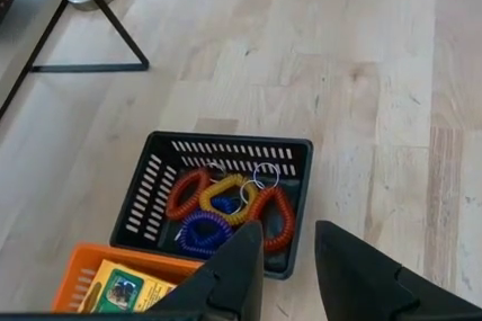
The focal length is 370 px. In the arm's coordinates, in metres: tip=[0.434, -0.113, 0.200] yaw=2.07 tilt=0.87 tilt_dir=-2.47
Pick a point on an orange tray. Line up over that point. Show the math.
Orange tray: at (73, 281)
Spot straight below the gripper: (320, 317)
Gap right in the image ≈ -0.197 m
Gap up in the image ≈ 0.028 m
Image right, in the arm's axes = (cos(yaw), sin(yaw)) = (cos(2.07), sin(2.07)) = (-0.479, 0.878)
Image up, in the arm's axes = (-sin(yaw), cos(yaw)) = (-0.878, -0.479)
Move = gap right × image right + gap up × image up = -0.197 × (-0.479, 0.878) + 0.028 × (-0.878, -0.479) = (0.070, -0.186) m
Goal = tip + move = (0.434, -0.113) + (0.070, -0.186) = (0.504, -0.299) m
Distance to move = √(0.070² + (-0.186)²) = 0.199 m
Lined up already (within 0.02 m)? 0.199 ≥ 0.02, so no
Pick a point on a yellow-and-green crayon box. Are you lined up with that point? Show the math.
Yellow-and-green crayon box: at (130, 293)
Spot straight below the gripper: (320, 317)
Gap right in the image ≈ -0.145 m
Gap up in the image ≈ 0.016 m
Image right, in the arm's axes = (cos(yaw), sin(yaw)) = (cos(2.07), sin(2.07)) = (-0.479, 0.878)
Image up, in the arm's axes = (-sin(yaw), cos(yaw)) = (-0.878, -0.479)
Move = gap right × image right + gap up × image up = -0.145 × (-0.479, 0.878) + 0.016 × (-0.878, -0.479) = (0.055, -0.135) m
Goal = tip + move = (0.434, -0.113) + (0.055, -0.135) = (0.489, -0.248) m
Distance to move = √(0.055² + (-0.135)²) = 0.146 m
Lined up (within 0.02 m)? 0.146 ≥ 0.02, so no
